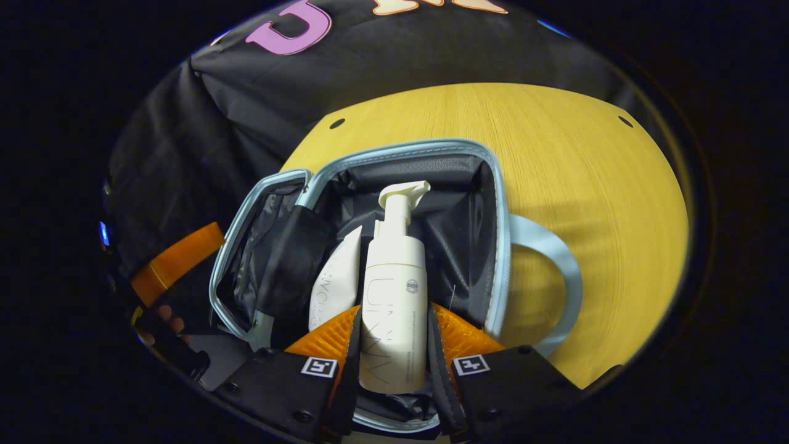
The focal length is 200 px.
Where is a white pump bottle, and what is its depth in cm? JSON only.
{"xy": [394, 296], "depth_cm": 11.6}
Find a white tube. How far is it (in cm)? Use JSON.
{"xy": [336, 287], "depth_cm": 18.4}
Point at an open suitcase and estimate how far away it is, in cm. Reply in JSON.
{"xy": [493, 203], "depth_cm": 13.7}
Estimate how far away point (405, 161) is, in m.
0.213
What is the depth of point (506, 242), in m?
0.114
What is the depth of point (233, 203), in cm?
68.8
